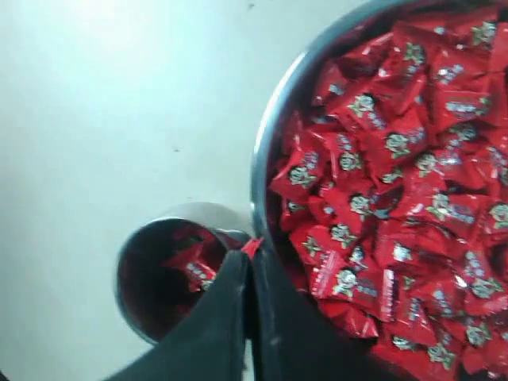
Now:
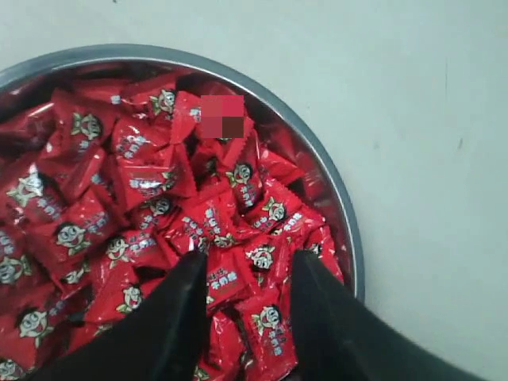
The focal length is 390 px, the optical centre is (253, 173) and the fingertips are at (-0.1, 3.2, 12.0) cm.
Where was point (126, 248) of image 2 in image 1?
[436, 163]
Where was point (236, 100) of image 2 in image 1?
out of view
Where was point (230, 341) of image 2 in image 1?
out of view
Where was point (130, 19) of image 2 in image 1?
out of view
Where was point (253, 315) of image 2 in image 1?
out of view
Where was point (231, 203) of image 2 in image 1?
out of view
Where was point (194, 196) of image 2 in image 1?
[503, 126]
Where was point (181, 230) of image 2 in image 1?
[486, 157]
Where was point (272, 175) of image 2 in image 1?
out of view
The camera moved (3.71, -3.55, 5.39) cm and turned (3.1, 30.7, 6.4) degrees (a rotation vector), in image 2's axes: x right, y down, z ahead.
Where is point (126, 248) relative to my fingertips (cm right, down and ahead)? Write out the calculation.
In image 1: (436, 163)
Lens distortion: small
Corrected for the turn = (436, 163) rotated by (-3.1, -30.7, -6.4) degrees = (214, 177)
Shift in x = 214 - 126 = 88 px
Pixels from centre = 214 - 253 = -39 px
Depth = (focal length * move right - pixels from centre * move ahead) / shift = (390 * 3.71 - (-39) * 5.39) / 88 = (1446.9 - (-210.21)) / 88 = 1657.11 / 88 = 18.8 cm
Right of the camera = (x - centre x) * depth / focal length = (126 - 253) * 18.8 / 390 = -6.1 cm
Down from the camera = (y - centre y) * depth / focal length = (248 - 173) * 18.8 / 390 = 3.6 cm
Offset = (right, down, depth) - fingertips = (-6.1, 3.6, 18.8) - (-0.1, 3.2, 12.0) = (-6.0, 0.4, 6.8) cm
Between the fingers? no
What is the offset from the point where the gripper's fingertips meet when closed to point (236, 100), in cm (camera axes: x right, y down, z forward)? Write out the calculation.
In image 1: out of view, so can't triangulate
Depth ≈ 21.7 cm
Right of the camera = (x - centre x) * depth / focal length = (236 - 253) * 21.7 / 390 = -0.9 cm
Down from the camera = (y - centre y) * depth / focal length = (100 - 173) * 21.7 / 390 = -4.1 cm
Offset = (right, down, depth) - fingertips = (-0.9, -4.1, 21.7) - (-0.1, 3.2, 12.0) = (-0.8, -7.3, 9.7) cm
Between the fingers? no
